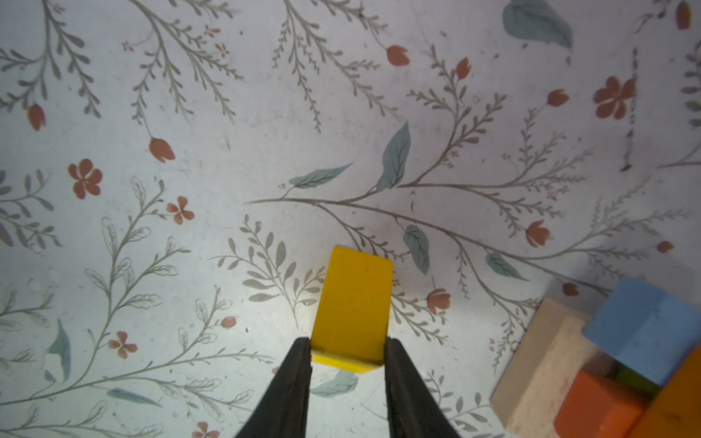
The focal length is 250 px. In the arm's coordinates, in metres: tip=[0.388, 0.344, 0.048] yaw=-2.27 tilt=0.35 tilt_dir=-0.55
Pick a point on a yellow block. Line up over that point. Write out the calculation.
Yellow block: at (354, 299)
Where the gripper would land: (345, 353)
Error right in the image: about 0.004 m
Error up in the image: about 0.016 m
Image right, in the arm's axes = (cos(yaw), sin(yaw)) = (cos(-2.27), sin(-2.27)) = (-0.644, -0.765)
Image up, in the arm's axes = (-sin(yaw), cos(yaw)) = (0.765, -0.644)
Move = error right * image right + error up * image up = 0.004 * (-0.644, -0.765) + 0.016 * (0.765, -0.644) = (0.010, -0.013) m
New position = tip + move = (0.388, 0.344) + (0.010, -0.013) = (0.398, 0.331) m
Length of the move = sqrt(0.010^2 + (-0.013)^2) = 0.016 m
Lined up already (within 0.02 m)? 0.016 < 0.02, so yes
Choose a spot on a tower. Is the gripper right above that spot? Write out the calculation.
Tower: at (614, 352)
Where the gripper would land: (345, 353)
Error right in the image: about 0.101 m
Error up in the image: about 0.001 m
Image right, in the arm's axes = (cos(yaw), sin(yaw)) = (cos(-2.27), sin(-2.27)) = (-0.644, -0.765)
Image up, in the arm's axes = (-sin(yaw), cos(yaw)) = (0.765, -0.644)
Move = error right * image right + error up * image up = 0.101 * (-0.644, -0.765) + 0.001 * (0.765, -0.644) = (-0.064, -0.078) m
New position = tip + move = (0.388, 0.344) + (-0.064, -0.078) = (0.324, 0.266) m
Length of the move = sqrt((-0.064)^2 + (-0.078)^2) = 0.101 m
Lined up (within 0.02 m)? 0.101 >= 0.02, so no
